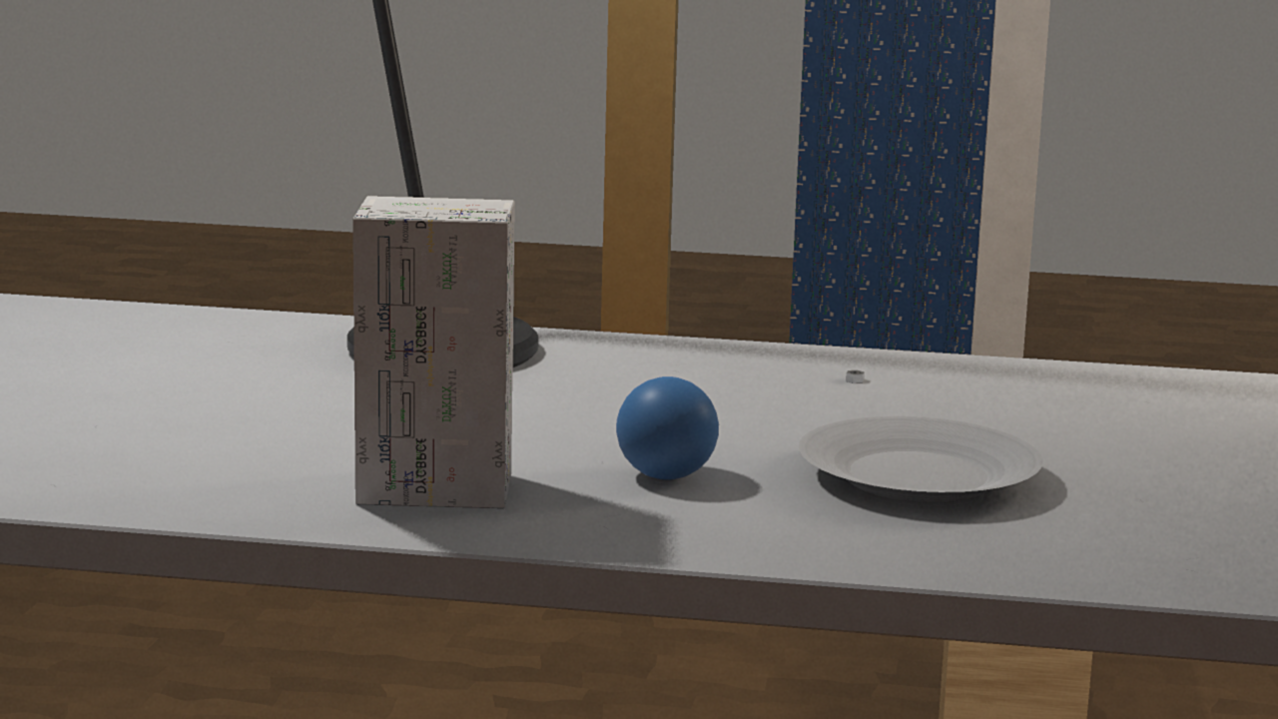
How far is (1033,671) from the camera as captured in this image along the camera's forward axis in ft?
8.900

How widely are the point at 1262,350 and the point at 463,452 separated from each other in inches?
166.68

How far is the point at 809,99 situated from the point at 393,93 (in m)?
2.886

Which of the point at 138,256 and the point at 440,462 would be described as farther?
the point at 138,256

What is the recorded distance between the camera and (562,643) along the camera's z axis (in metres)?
3.462

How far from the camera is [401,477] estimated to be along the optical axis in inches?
53.82

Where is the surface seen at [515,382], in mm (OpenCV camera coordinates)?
(-91, 17, 1639)

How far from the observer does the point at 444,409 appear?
135.5 centimetres

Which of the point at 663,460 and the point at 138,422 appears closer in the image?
the point at 663,460

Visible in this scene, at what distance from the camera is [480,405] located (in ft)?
4.442

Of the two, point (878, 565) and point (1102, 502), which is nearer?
point (878, 565)

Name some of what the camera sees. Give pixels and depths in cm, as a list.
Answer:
- box [433,352]: 134.5 cm

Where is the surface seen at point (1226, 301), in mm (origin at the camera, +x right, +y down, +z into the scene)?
(1527, -152, 5744)

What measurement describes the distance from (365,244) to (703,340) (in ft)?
1.628

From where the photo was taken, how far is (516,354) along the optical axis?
1.670m

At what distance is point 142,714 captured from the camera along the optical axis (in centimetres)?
317.4

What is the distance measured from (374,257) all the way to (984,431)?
17.39 inches

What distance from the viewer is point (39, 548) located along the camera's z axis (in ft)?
4.370
